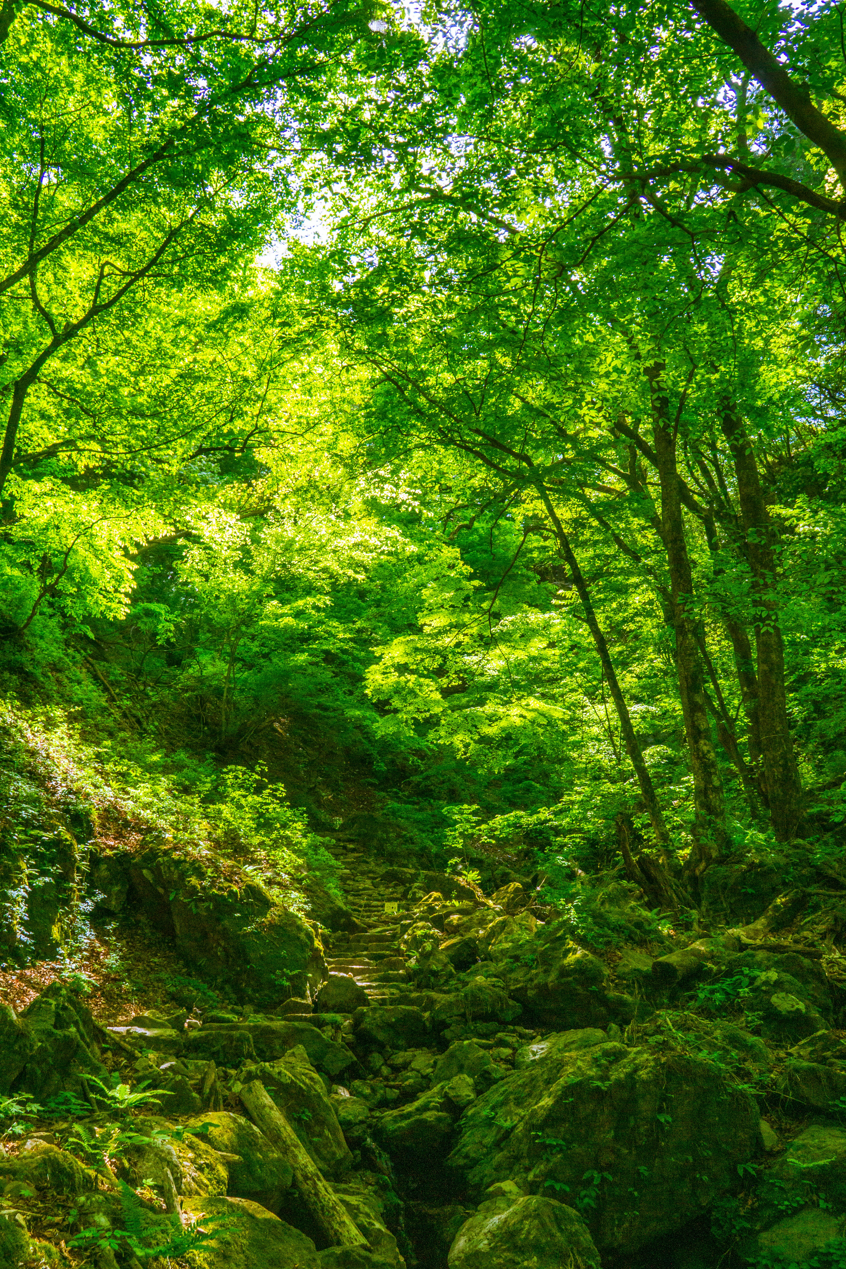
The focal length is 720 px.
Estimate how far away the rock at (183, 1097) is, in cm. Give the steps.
Opposite edges: (159, 1107), (202, 1107)
True span ≈ 27.0 cm
Apparent span = 202 - 159 = 43 px
Depth = focal length × true span / apparent span = 720 × 27.0 / 43 = 452.1 cm
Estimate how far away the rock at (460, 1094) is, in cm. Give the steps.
Opposite edges: (453, 1076), (466, 1108)
True span ≈ 27.9 cm
Apparent span = √((466 - 453)² + (1108 - 1076)²) = 35 px
Depth = focal length × true span / apparent span = 720 × 27.9 / 35 = 573.9 cm
